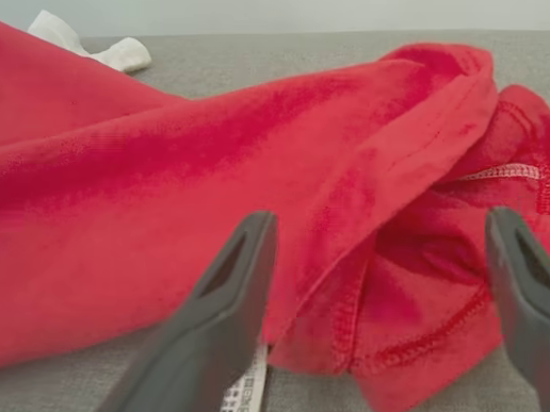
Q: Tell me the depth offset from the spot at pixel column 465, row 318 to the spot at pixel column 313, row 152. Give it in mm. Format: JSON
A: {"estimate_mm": 60}
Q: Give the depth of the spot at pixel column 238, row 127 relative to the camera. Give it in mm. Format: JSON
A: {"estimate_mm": 216}
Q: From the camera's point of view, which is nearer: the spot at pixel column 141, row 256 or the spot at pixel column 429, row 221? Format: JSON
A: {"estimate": "spot at pixel column 429, row 221"}
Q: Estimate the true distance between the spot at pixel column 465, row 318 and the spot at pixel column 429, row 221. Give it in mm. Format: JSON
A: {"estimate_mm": 34}
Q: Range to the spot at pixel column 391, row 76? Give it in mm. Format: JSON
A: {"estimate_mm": 217}
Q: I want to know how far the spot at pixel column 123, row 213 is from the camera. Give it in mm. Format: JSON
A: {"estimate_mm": 210}
